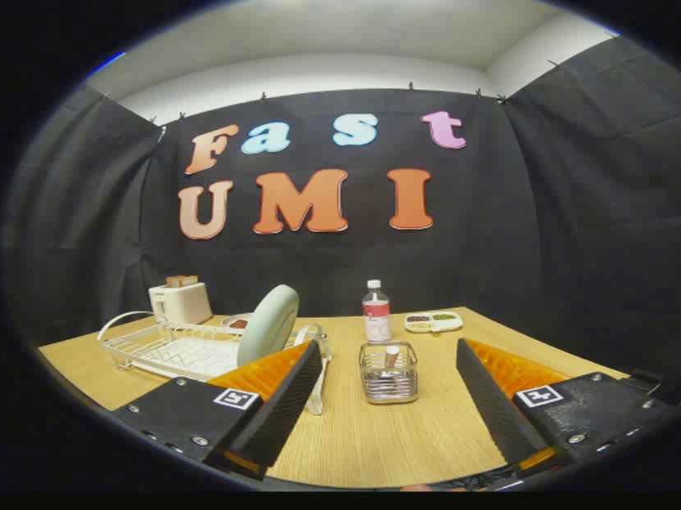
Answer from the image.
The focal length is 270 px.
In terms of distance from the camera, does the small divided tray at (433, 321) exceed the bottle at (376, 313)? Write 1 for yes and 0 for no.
1
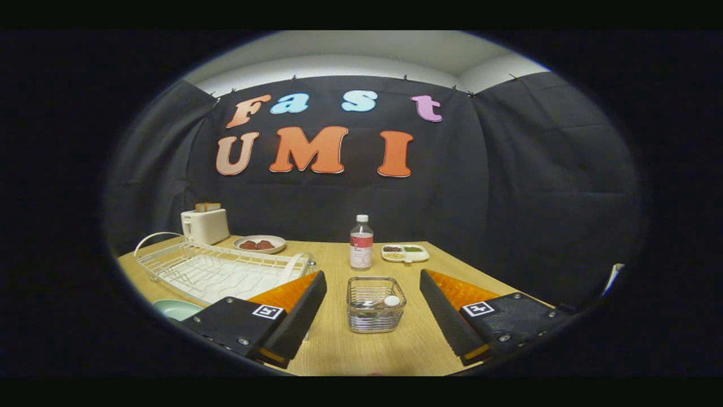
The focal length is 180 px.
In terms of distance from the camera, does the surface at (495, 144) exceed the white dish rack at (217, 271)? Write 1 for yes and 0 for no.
1
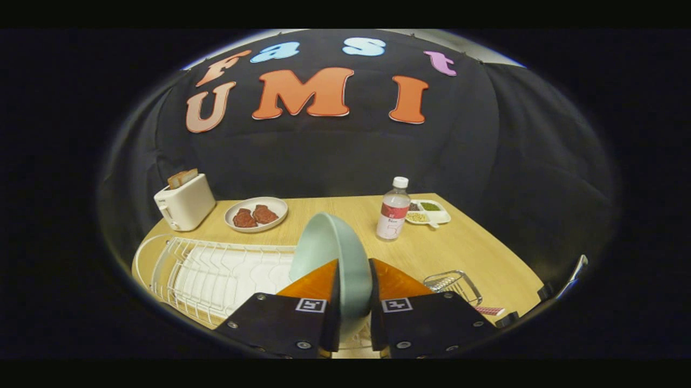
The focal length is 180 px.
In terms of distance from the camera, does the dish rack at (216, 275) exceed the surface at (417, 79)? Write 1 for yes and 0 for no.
0
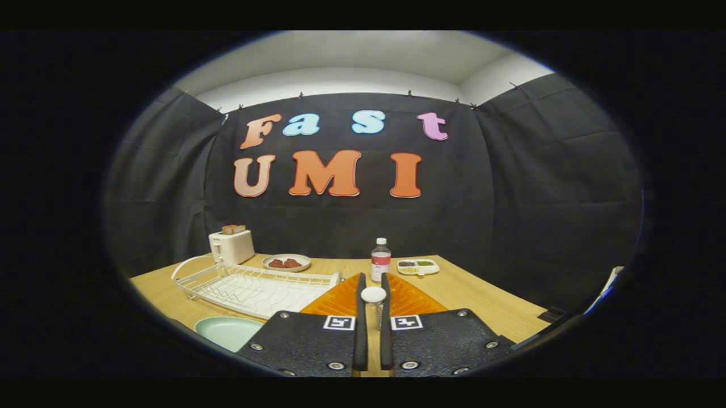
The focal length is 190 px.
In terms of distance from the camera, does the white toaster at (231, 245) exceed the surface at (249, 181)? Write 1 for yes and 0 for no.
0
